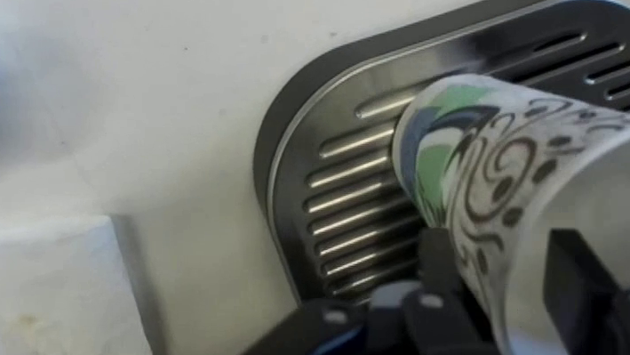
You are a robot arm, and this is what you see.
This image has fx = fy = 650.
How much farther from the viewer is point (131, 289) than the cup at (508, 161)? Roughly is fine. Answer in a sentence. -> Point (131, 289) is 131 millimetres farther back.
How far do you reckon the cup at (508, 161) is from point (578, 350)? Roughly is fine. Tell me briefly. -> Somewhere around 59 millimetres.
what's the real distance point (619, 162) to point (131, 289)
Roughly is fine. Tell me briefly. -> About 225 millimetres, straight-line.
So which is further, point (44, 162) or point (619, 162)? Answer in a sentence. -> Point (44, 162), it's more distant.
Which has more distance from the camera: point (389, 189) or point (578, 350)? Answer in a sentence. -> My answer is point (389, 189).
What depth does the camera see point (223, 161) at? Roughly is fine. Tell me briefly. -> Looks like 298 millimetres.
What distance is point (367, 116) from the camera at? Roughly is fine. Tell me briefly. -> 263 millimetres from the camera.
